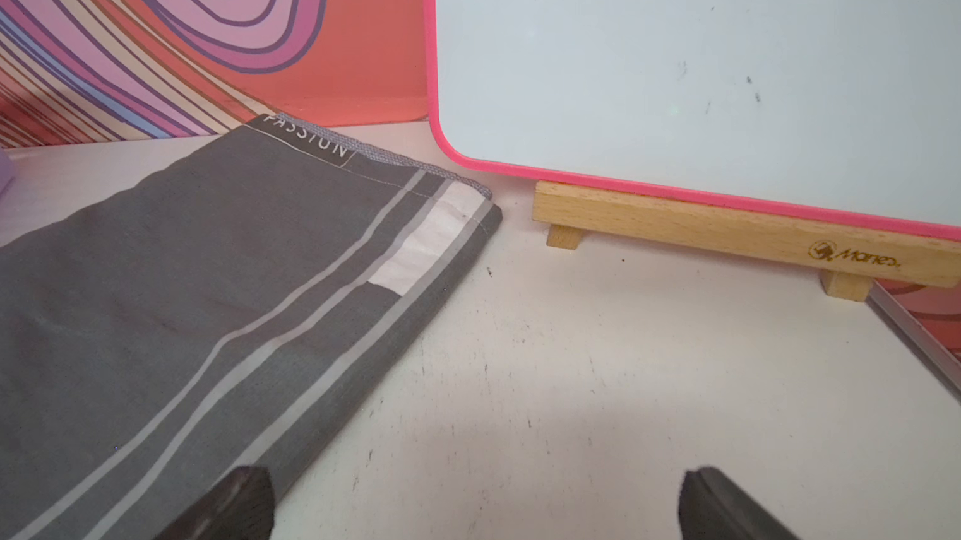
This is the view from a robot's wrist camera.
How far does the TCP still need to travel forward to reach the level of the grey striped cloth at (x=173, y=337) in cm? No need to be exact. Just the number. 10
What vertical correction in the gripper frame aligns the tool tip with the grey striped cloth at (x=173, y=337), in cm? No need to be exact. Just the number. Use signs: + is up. -3
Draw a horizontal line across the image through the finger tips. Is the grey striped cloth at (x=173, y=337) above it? yes
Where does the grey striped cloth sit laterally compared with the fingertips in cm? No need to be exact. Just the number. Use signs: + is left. +15
